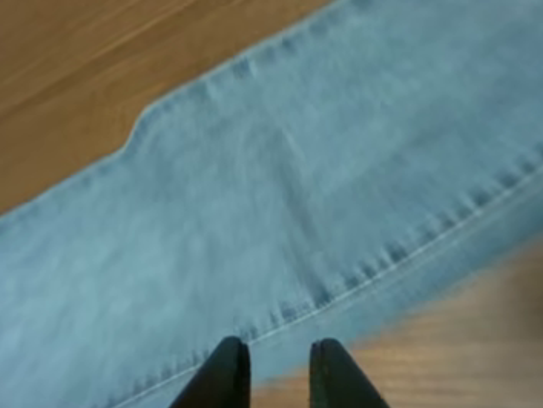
### Does the extended centerline of the gripper come within 3 centimeters of the denim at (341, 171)? Return a boolean.
False

### How much approach distance remains between the fingertips and the denim? Answer in centimeters. Digits only.
16.1

